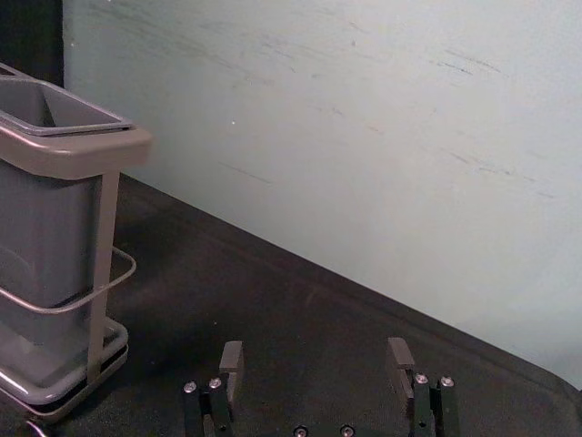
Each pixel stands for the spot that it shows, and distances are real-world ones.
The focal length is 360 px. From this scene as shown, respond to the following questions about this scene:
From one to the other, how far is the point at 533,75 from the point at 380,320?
0.47m

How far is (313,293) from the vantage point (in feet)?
1.25

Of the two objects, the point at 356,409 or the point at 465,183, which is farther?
the point at 465,183

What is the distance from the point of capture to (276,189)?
0.76m

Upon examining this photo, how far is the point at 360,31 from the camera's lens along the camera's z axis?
1.973 ft

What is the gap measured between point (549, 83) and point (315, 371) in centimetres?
56.2

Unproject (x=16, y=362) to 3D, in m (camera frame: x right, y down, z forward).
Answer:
(-0.155, 0.081, 0.201)

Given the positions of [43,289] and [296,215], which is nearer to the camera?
[43,289]

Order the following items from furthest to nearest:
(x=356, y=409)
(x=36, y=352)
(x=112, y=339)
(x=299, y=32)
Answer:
1. (x=299, y=32)
2. (x=356, y=409)
3. (x=112, y=339)
4. (x=36, y=352)

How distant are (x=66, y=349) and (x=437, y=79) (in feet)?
2.03

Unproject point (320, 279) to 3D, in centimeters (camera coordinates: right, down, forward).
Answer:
(3.4, 6.8, 40.7)

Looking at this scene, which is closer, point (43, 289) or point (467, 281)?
point (43, 289)

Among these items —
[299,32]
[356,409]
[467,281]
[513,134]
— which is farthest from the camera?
[467,281]

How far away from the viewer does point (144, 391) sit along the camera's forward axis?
23.7cm

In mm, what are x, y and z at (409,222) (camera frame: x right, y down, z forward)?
(230, 7, 691)

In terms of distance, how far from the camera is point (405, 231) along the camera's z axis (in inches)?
27.59

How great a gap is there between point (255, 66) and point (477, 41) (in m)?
0.38

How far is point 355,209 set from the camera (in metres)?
0.72

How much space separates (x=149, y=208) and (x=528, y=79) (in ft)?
1.93

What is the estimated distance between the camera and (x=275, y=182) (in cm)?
75.1

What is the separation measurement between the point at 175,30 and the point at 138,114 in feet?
0.66

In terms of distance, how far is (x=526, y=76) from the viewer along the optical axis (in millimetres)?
550

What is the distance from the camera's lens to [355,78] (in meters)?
0.63
